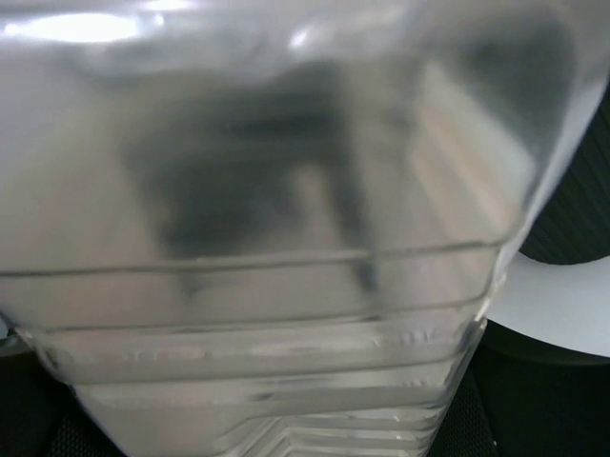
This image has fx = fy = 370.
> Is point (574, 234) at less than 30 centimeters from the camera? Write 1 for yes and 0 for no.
0
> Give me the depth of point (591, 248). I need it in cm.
43.1 centimeters
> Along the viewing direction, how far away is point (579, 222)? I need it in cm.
40.3 centimeters
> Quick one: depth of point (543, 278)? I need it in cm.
48.2 centimeters
